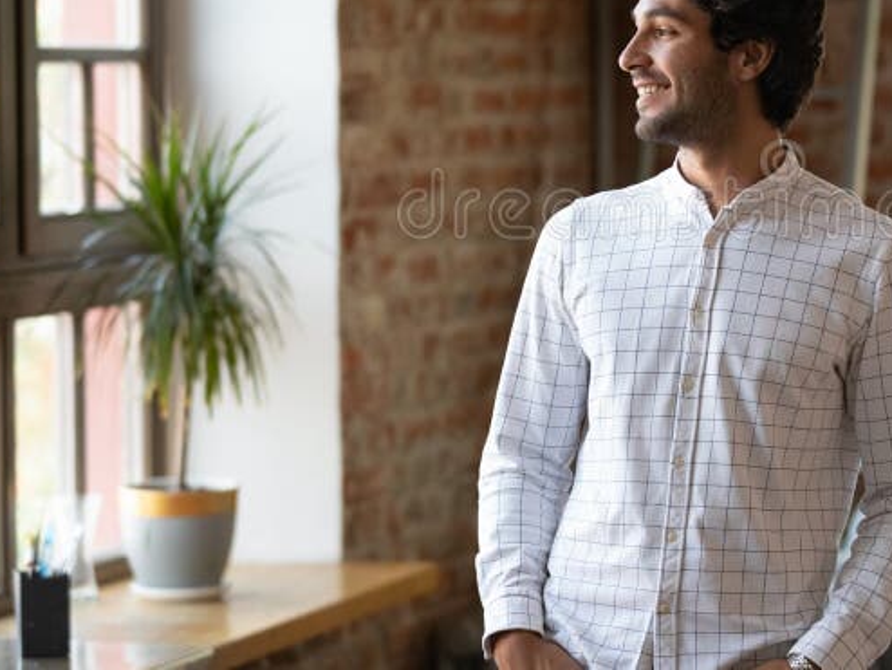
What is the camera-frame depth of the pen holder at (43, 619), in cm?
340.6
